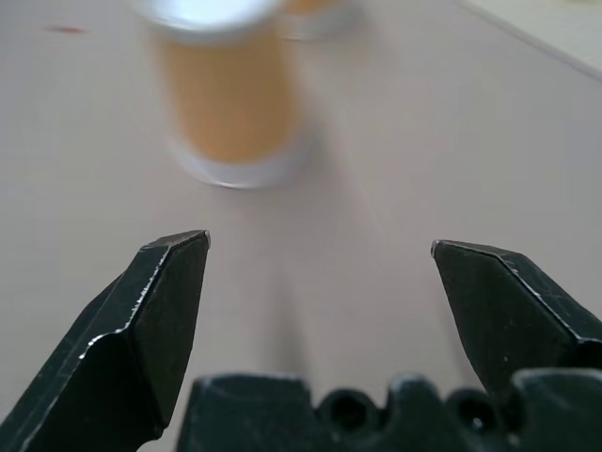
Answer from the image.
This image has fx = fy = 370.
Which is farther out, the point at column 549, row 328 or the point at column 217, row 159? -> The point at column 217, row 159.
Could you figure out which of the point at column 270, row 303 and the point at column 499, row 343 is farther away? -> The point at column 270, row 303.
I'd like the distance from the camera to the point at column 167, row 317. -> Approx. 6.9 centimetres.
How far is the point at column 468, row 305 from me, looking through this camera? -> Approx. 8.5 centimetres.
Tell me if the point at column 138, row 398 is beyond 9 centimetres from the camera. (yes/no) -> No.
